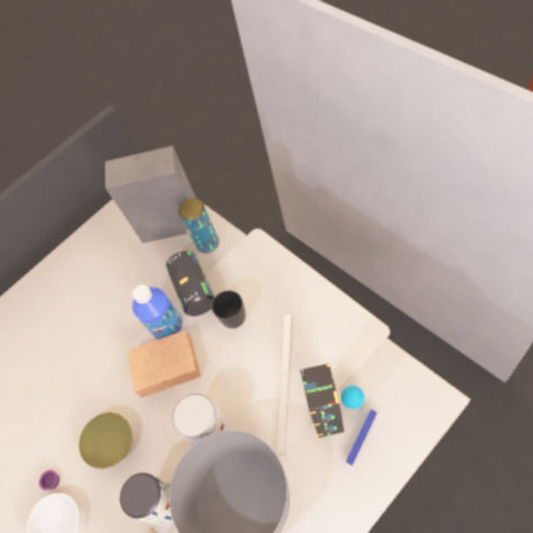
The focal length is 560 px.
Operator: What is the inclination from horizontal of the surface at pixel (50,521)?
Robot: 0°
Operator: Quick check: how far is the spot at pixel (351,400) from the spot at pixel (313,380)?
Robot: 6 in
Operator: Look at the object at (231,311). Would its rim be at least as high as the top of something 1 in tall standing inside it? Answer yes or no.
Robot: yes
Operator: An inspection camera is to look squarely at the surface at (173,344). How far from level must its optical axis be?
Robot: 90°
